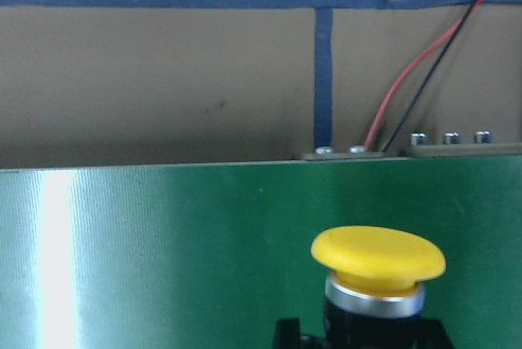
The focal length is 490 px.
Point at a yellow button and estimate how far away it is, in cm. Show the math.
Position in the image: (375, 261)
Opposite edges: (312, 250), (442, 272)
Span in pixels = √((442 - 312)² + (272 - 250)²) = 132 px
Real span ≈ 4.2 cm
Depth = focal length × real span / span in pixels = 490 × 4.2 / 132 = 15.6 cm
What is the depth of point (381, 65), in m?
0.275
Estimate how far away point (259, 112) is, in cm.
27.1
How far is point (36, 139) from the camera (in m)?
0.264
